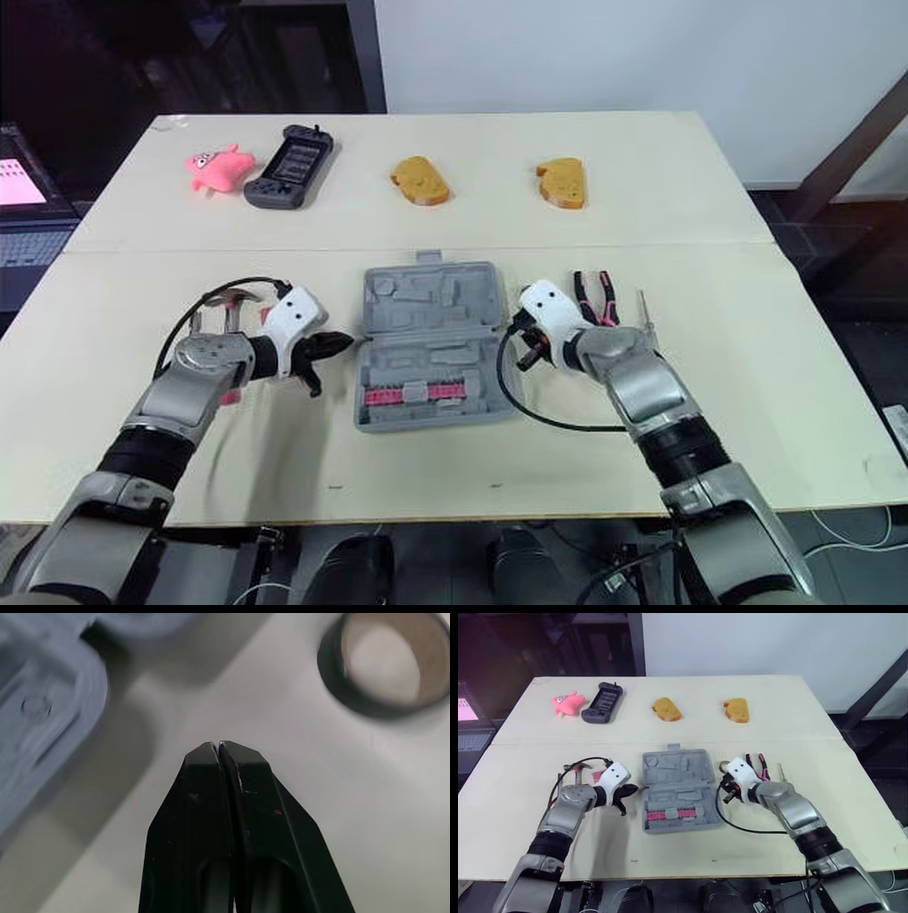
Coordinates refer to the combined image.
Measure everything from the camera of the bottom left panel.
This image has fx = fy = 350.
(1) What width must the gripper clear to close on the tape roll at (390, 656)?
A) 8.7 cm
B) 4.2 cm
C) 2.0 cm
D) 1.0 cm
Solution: B)
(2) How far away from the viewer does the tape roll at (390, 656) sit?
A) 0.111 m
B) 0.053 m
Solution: A)
